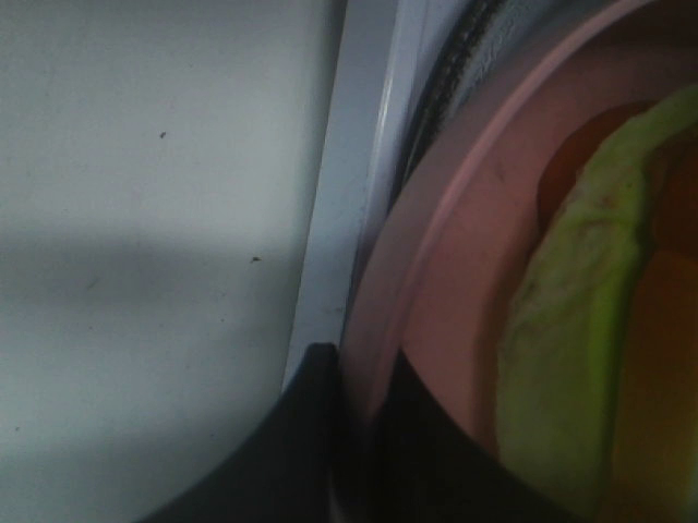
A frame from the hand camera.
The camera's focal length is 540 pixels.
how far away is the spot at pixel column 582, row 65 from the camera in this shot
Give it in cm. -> 14.1 cm.
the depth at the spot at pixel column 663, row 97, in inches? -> 5.9 in.
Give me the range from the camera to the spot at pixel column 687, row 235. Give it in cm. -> 13.0 cm.
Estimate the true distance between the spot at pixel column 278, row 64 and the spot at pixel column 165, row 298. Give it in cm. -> 7.7 cm.
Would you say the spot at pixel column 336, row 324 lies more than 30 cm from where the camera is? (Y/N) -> N.
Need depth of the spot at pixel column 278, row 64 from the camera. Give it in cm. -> 16.5 cm.
